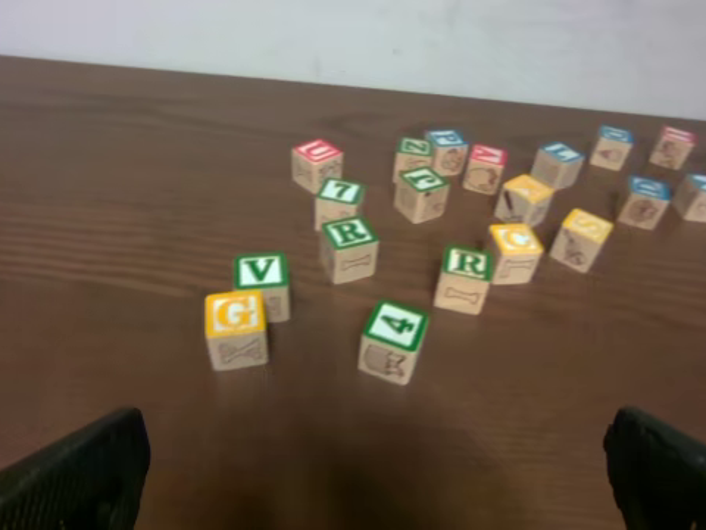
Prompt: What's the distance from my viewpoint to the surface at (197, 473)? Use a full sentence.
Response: From the lens, the surface at (197, 473) is about 22.3 cm away.

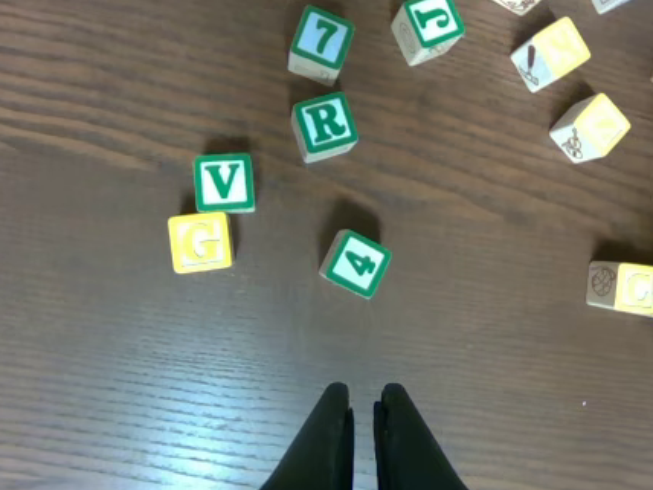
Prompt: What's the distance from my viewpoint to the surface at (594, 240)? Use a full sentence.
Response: From the lens, the surface at (594, 240) is about 32.9 cm away.

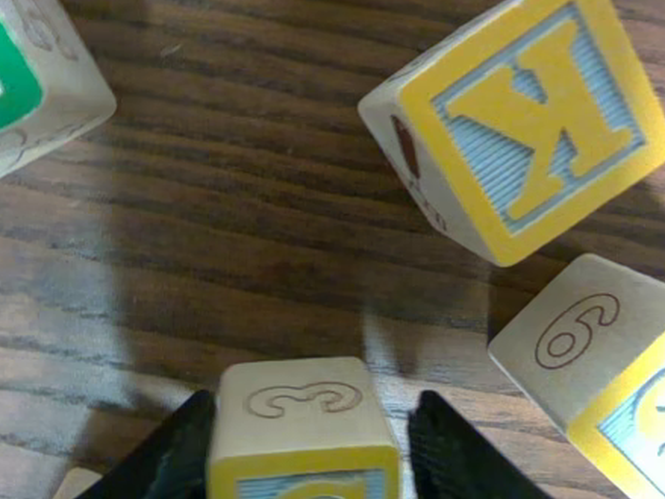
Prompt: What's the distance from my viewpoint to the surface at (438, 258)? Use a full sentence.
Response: From the lens, the surface at (438, 258) is about 10.1 cm away.

